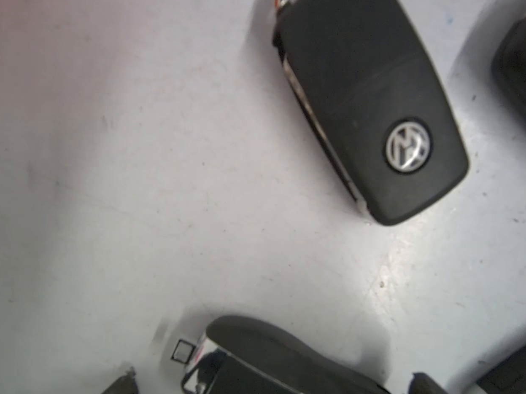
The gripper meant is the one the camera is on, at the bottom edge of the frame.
What is the two-direction offset between the gripper axis and the black car key at [359, 70]? Answer in a sentence.
=> The planar move that aligns the end effector with the black car key at [359, 70] is 0.023 metres to the right and 0.088 metres up.
What is the remaining forward travel for the fingers to reach the black car key at [359, 70]? Answer in a sentence.
=> In the pointing direction, the distance still to close between the jaws and the black car key at [359, 70] is 0.017 metres.
